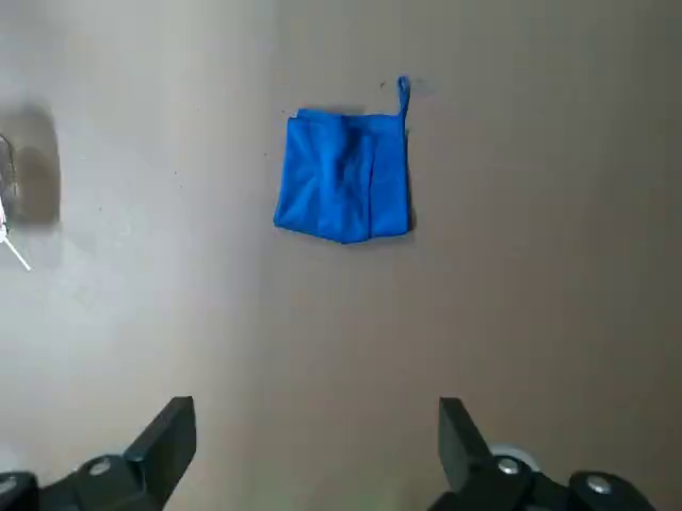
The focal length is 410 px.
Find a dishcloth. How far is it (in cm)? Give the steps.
Position in the image: (343, 176)
Endpoints: (282, 161), (407, 159)
Size in pixels = sqrt((407 - 282)**2 + (161 - 159)**2) = 125 px
True size ~ 15.1 cm
Distance = focal length * true size / size in pixels = 410 * 15.1 / 125 = 49.5 cm
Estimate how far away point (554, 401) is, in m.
0.57
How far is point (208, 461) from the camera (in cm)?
58.9
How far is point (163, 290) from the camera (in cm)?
54.0
